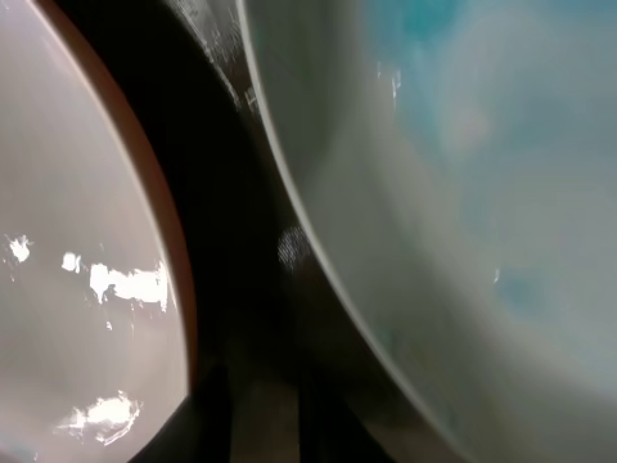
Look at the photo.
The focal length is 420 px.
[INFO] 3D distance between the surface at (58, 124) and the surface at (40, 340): 6.8 cm.
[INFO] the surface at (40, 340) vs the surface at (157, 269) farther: The surface at (40, 340).
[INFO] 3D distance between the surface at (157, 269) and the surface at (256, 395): 4.1 cm.
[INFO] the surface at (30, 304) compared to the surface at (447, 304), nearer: The surface at (447, 304).
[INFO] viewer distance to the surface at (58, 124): 9.0 cm.
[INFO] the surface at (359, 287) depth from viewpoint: 8.9 cm.
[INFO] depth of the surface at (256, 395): 10.6 cm.
